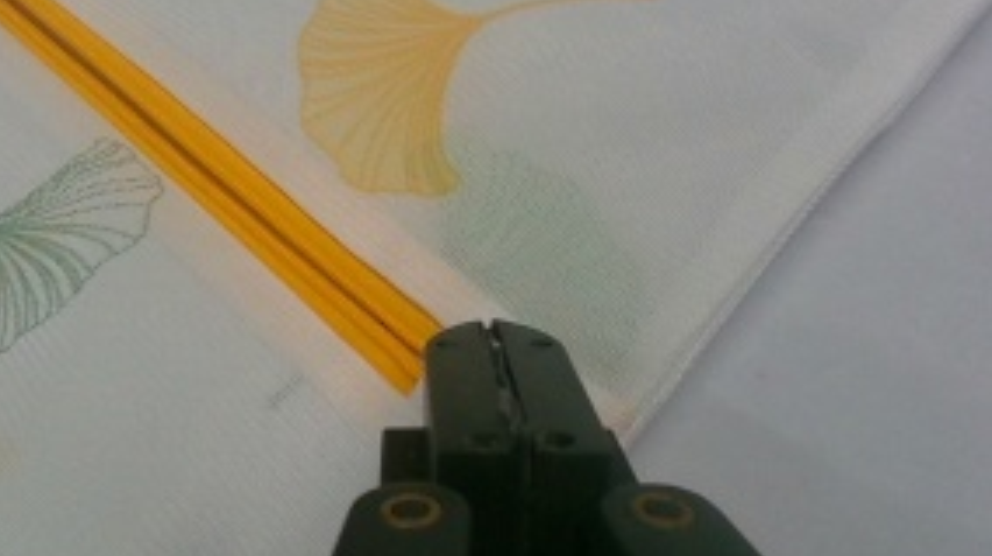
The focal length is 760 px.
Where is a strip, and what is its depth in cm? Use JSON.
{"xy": [372, 316], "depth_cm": 12.1}
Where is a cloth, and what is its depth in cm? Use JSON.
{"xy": [47, 417], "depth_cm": 12.5}
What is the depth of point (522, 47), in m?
0.132
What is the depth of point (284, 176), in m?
0.132
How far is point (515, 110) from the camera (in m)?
0.128
